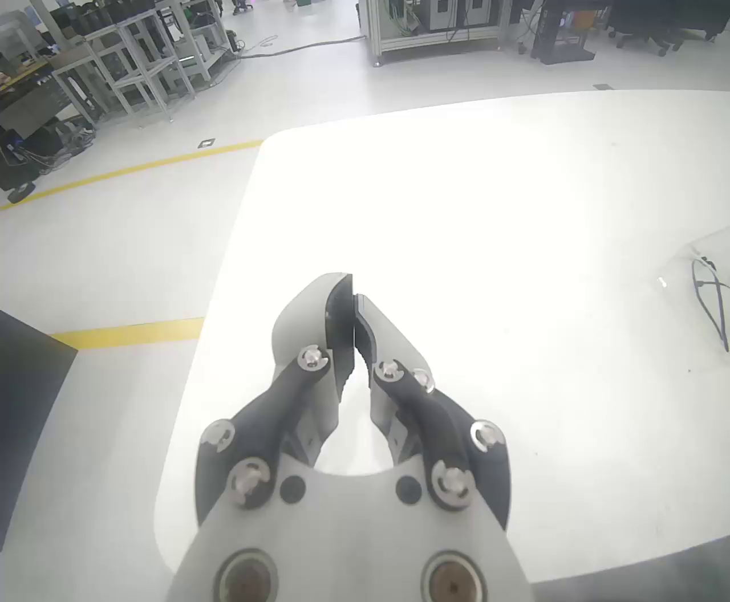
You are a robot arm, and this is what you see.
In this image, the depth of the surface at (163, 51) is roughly 282cm.
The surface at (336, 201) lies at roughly 34cm from the camera.
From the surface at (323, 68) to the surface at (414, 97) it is 130cm.
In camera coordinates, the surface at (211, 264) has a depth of 134cm.
